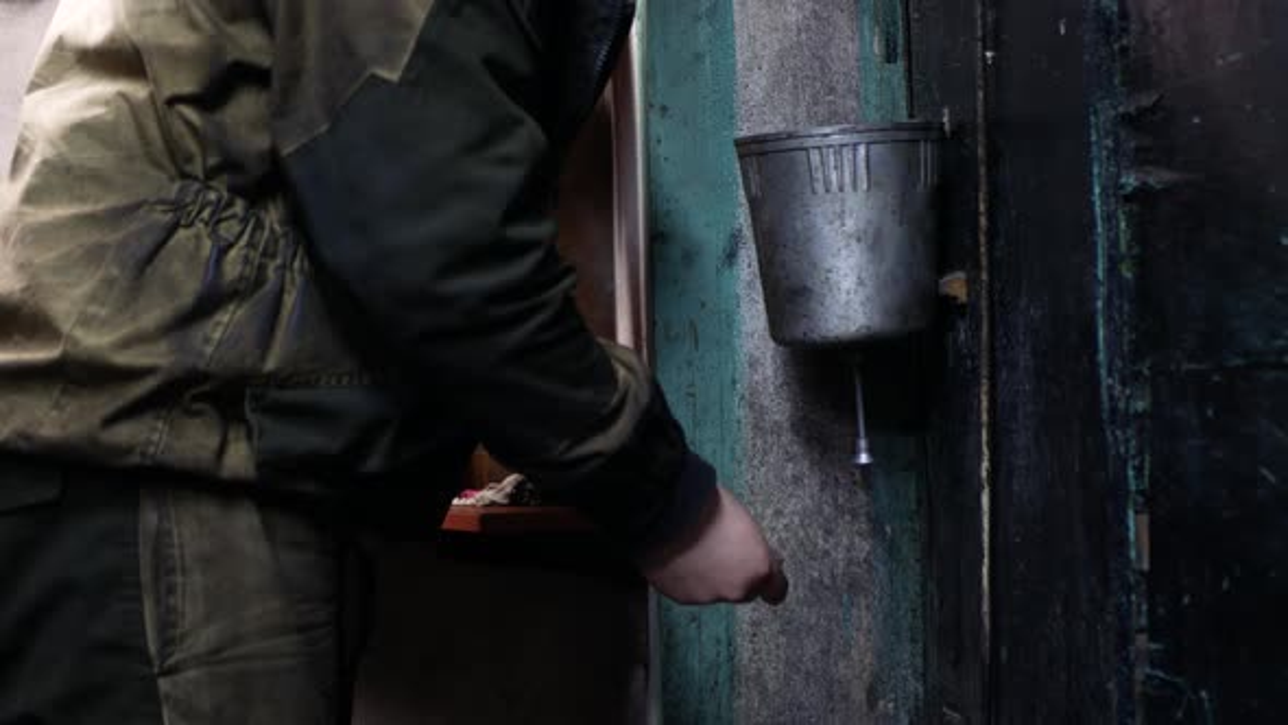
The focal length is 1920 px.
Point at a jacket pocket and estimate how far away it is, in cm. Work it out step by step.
Pixel: (343, 431)
Edge pixels: (247, 420), (470, 444)
Span in pixels = sqrt((470 - 247)^2 + (444 - 420)^2) = 224 px
True span ≈ 16.2 cm
Depth = focal length * true span / span in pixels = 1920 * 16.2 / 224 = 138.9 cm
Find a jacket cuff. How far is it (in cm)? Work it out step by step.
Pixel: (680, 509)
Edge pixels: (642, 560), (710, 464)
Span in pixels = sqrt((710 - 642)^2 + (560 - 464)^2) = 118 px
True span ≈ 9.0 cm
Depth = focal length * true span / span in pixels = 1920 * 9.0 / 118 = 146.4 cm
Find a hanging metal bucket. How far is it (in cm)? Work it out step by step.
Pixel: (845, 230)
Edge pixels: (843, 127), (845, 343)
Span in pixels = sqrt((845 - 843)^2 + (343 - 127)^2) = 216 px
True span ≈ 20.9 cm
Depth = focal length * true span / span in pixels = 1920 * 20.9 / 216 = 185.8 cm
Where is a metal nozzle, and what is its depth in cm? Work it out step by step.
Pixel: (861, 426)
Edge pixels: (856, 361), (863, 466)
Span in pixels = sqrt((863 - 856)^2 + (466 - 361)^2) = 105 px
True span ≈ 10.6 cm
Depth = focal length * true span / span in pixels = 1920 * 10.6 / 105 = 193.8 cm
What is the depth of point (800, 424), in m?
2.083
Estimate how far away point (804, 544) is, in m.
2.076
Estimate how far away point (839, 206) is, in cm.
184.8
